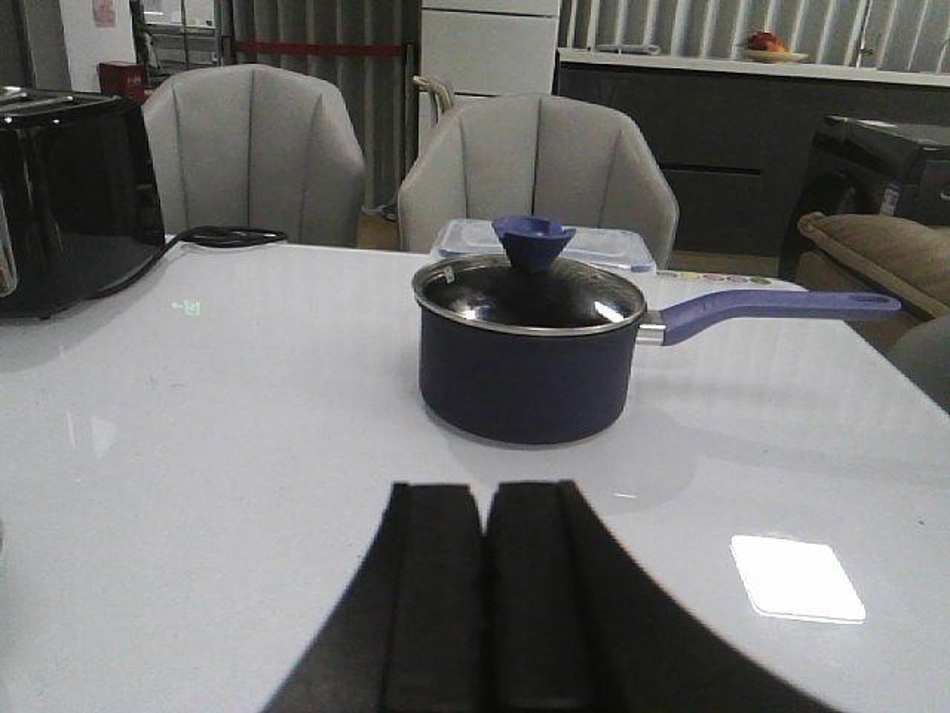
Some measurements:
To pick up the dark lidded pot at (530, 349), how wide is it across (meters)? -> 0.153
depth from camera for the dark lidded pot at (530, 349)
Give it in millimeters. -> 473
